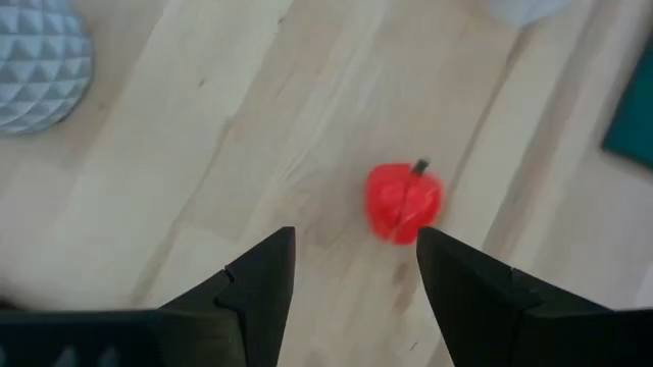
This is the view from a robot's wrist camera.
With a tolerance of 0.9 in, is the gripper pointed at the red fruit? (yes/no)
no
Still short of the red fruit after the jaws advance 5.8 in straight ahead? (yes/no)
no
